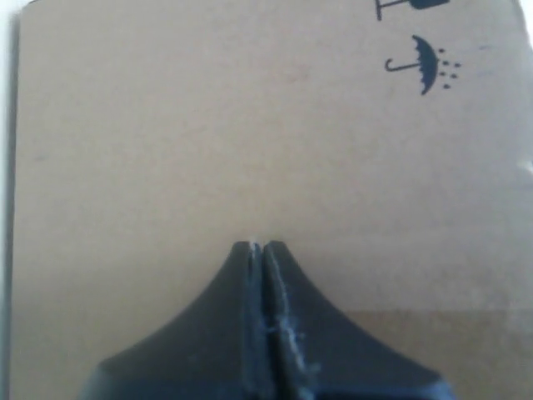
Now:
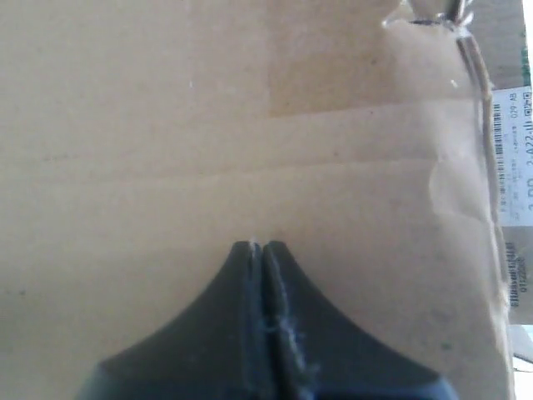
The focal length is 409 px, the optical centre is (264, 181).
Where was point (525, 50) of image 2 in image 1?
out of view
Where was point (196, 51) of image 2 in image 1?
hidden
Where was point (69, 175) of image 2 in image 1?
out of view
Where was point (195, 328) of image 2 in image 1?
on the gripper
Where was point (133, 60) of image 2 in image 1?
hidden
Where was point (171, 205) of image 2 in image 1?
out of view
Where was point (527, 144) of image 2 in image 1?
out of view
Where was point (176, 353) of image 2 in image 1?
on the gripper
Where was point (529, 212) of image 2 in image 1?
out of view
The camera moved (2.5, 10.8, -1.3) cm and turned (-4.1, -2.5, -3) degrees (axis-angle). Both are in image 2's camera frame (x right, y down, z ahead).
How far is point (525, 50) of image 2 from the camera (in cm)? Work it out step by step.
Match in image 1: out of view, so can't triangulate
Depth by eye ≈ 30.7 cm
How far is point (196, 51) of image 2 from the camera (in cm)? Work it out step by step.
Match in image 1: hidden, so can't triangulate
Depth by eye ≈ 16.6 cm
